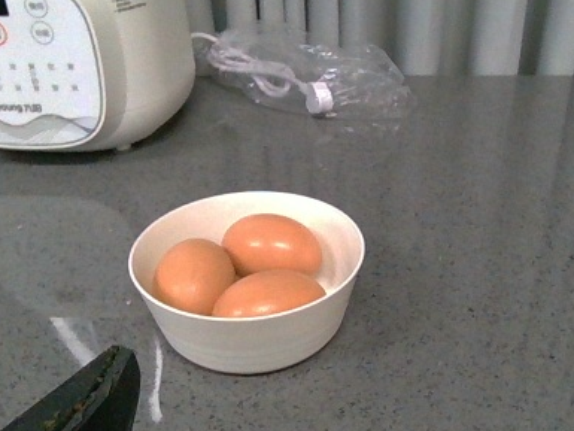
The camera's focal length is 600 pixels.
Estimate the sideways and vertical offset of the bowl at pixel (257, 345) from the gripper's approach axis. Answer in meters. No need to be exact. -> 0.04 meters left; 0.11 meters down.
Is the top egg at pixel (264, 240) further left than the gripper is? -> Yes.
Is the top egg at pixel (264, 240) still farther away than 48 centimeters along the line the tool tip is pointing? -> No.
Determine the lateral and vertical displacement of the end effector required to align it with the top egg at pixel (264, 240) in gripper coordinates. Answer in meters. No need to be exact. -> 0.04 meters left; 0.09 meters down.
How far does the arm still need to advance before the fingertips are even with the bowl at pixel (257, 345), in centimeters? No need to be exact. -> 13 centimeters.
